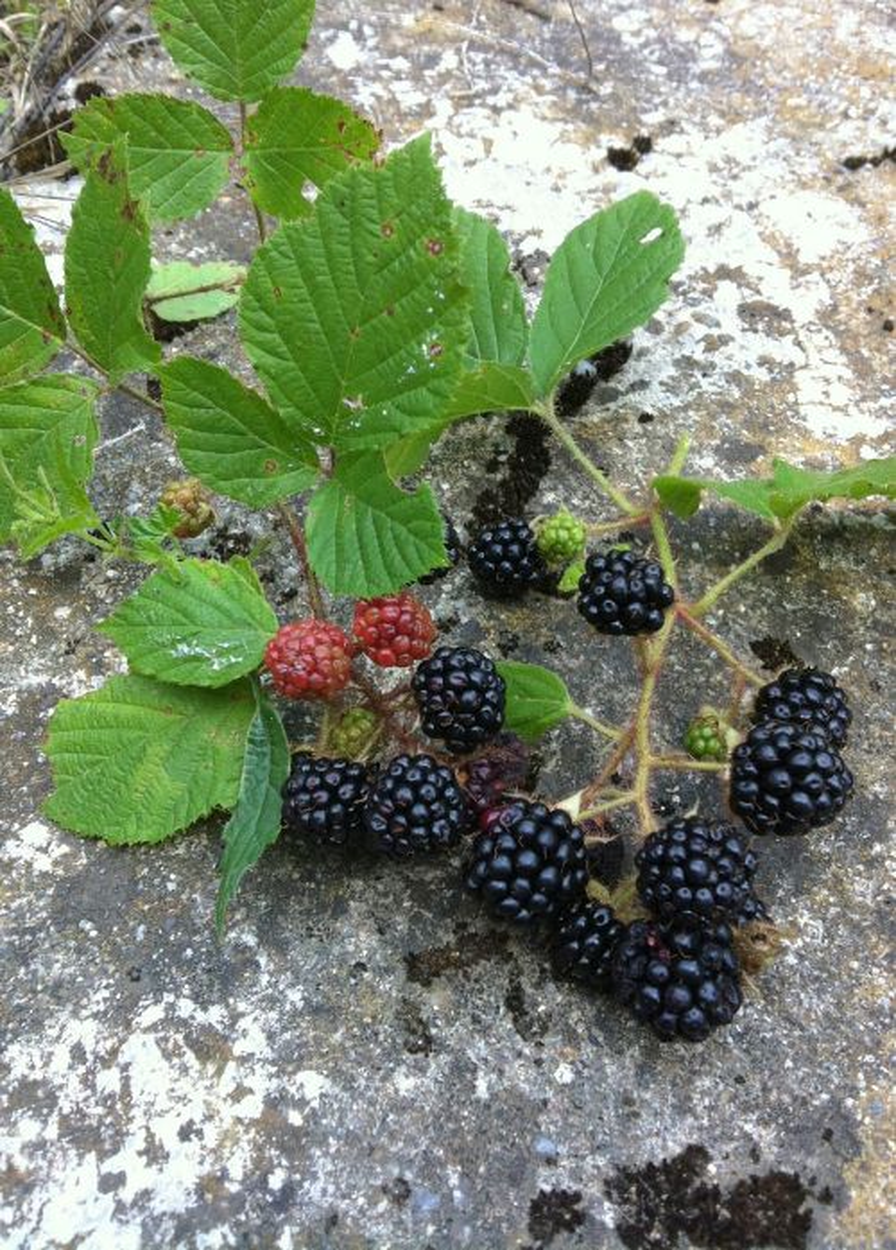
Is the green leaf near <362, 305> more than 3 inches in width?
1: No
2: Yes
1
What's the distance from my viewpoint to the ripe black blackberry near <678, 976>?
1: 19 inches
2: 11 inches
2
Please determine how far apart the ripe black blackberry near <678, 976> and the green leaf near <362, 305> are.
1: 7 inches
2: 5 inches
2
